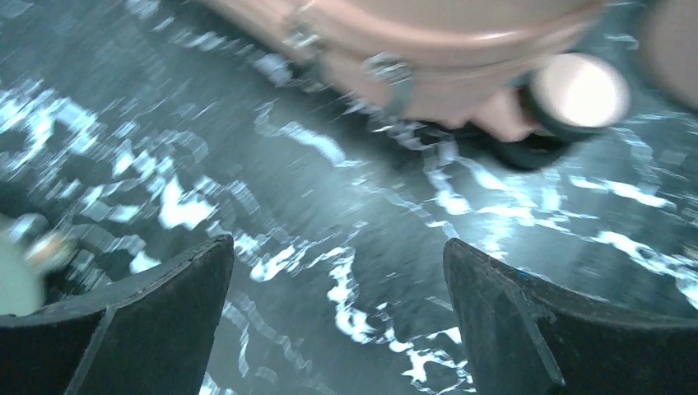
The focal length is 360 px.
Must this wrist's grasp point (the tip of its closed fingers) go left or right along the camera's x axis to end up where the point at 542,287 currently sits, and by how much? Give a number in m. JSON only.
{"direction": "right", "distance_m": 0.054}

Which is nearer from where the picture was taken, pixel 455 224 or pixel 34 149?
pixel 455 224

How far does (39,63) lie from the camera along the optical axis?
286mm

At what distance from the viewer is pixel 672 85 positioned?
0.233 metres

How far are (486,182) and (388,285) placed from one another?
0.097m

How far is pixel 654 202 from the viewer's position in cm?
22.8

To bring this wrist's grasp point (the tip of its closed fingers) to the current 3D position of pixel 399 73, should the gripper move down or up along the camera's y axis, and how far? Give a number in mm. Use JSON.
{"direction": "up", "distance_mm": 69}

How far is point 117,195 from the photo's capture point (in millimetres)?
269

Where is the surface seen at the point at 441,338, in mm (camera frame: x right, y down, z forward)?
(66, 91, 235)

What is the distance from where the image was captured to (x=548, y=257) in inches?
9.15

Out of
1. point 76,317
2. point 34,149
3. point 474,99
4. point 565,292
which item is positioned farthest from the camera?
point 34,149

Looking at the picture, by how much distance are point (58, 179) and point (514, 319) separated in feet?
1.074

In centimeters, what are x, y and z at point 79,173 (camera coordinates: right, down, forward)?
(-20.5, -2.2, 27.4)

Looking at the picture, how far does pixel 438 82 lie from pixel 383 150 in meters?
0.100

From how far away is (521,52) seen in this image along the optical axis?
0.136 m

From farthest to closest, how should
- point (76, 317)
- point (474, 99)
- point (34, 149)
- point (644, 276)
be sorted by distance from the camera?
point (34, 149) > point (644, 276) > point (474, 99) > point (76, 317)

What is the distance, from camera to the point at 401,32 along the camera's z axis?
12.6 centimetres

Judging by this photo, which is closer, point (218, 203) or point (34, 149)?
point (218, 203)

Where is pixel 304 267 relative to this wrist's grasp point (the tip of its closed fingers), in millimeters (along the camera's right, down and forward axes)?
(-24, 29, 100)

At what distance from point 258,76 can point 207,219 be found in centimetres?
11.2

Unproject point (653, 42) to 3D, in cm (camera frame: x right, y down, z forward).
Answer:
(21.0, -10.7, 23.7)

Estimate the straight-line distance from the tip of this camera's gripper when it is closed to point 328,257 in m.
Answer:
0.101

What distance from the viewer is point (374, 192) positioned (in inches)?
9.78

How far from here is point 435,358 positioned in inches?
9.23

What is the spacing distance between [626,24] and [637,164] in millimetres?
97

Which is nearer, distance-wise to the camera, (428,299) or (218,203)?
(428,299)

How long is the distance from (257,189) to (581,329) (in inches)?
8.75
